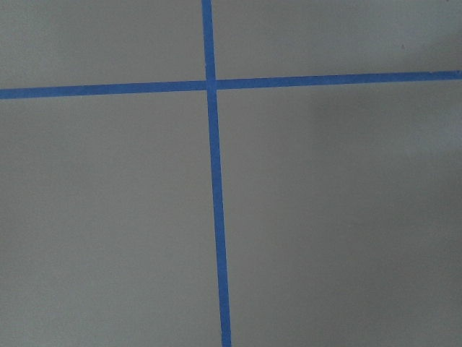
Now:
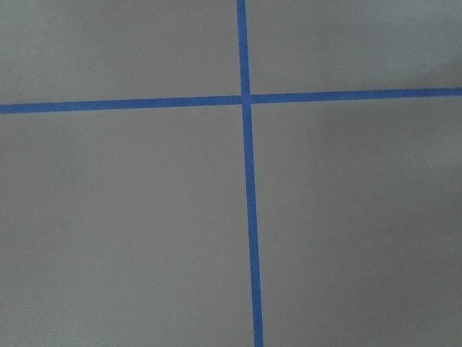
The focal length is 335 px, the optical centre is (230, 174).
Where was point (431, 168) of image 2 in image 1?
[408, 157]
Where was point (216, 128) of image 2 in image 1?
[179, 116]
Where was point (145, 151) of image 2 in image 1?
[103, 141]
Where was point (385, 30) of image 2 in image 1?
[361, 9]
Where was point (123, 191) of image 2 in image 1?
[79, 184]
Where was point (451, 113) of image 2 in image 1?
[430, 99]
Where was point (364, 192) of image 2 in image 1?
[338, 183]
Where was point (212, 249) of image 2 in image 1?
[176, 245]
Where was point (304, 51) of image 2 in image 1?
[273, 33]
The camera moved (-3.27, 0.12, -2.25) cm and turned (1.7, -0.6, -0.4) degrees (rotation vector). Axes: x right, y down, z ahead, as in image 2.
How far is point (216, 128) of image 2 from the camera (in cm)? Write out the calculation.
Same point in image 1: (179, 116)
Lens distortion: small
Corrected for the turn = (179, 116) rotated by (-1.7, 0.6, 0.4) degrees = (183, 126)
Disparity in x = 183 - 216 = -33 px
Pixels from centre = 183 - 230 = -47 px
Depth = (focal length * move right - pixels from centre * move ahead) / disparity = (335 * (-3.27) - (-47) * (-2.25)) / (-33) = (-1095.45 - 105.75) / (-33) = -1201.2 / (-33) = 36.4 cm
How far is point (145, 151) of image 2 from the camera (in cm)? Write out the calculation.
Same point in image 1: (103, 141)
Lens distortion: small
Corrected for the turn = (103, 141) rotated by (-1.7, 0.6, 0.4) degrees = (108, 150)
Disparity in x = 108 - 145 = -37 px
Pixels from centre = 108 - 230 = -122 px
Depth = (focal length * move right - pixels from centre * move ahead) / disparity = (335 * (-3.27) - (-122) * (-2.25)) / (-37) = (-1095.45 - 274.5) / (-37) = -1369.95 / (-37) = 37.0 cm
